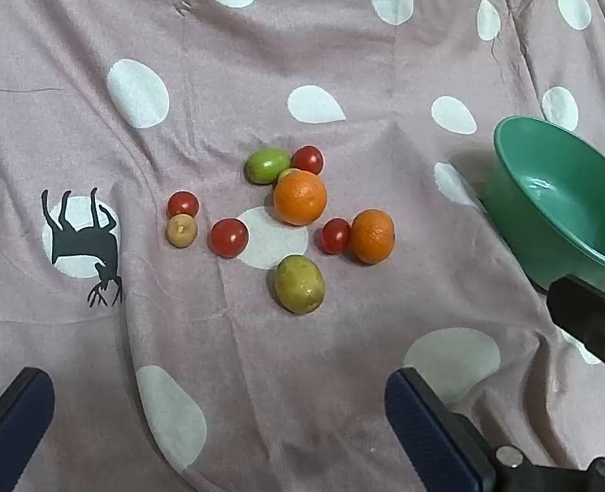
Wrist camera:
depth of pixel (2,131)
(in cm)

approx. 25.5 cm

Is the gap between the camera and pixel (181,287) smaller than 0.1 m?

no

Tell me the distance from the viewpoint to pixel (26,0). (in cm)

approx. 26.1 cm

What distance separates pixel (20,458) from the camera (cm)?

approx. 6.9 cm

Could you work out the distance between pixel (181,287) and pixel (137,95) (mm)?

approx. 181 mm

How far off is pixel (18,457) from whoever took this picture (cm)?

approx. 6.8 cm

